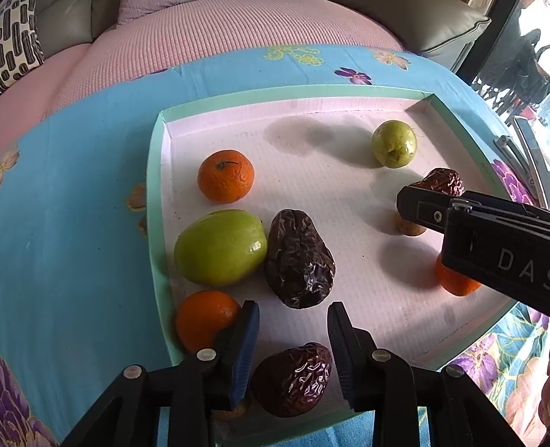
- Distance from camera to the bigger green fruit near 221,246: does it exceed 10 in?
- No
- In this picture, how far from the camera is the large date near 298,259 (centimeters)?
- It's about 12.1 cm away.
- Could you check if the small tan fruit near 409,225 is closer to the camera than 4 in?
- No
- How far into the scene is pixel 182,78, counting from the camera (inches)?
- 9.6 in, roughly.
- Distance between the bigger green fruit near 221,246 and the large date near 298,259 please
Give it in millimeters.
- 38 mm
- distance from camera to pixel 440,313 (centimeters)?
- Estimated at 14.1 cm.
